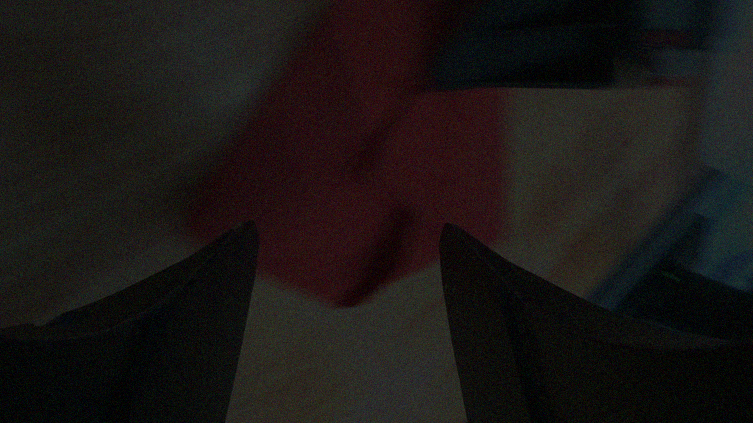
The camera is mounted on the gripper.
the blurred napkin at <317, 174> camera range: 7.6 inches
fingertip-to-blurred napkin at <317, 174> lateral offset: 0.5 inches left
